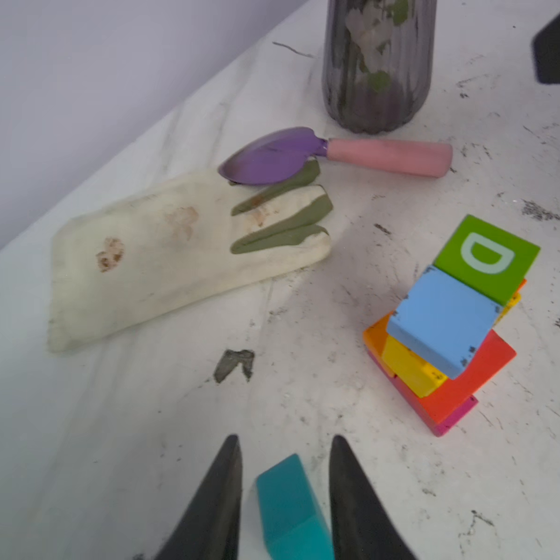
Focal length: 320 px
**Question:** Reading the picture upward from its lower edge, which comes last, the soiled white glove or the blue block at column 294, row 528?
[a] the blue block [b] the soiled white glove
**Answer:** b

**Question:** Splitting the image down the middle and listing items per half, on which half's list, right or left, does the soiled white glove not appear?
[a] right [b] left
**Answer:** a

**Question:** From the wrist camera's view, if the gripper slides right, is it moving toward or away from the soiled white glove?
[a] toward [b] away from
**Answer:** b

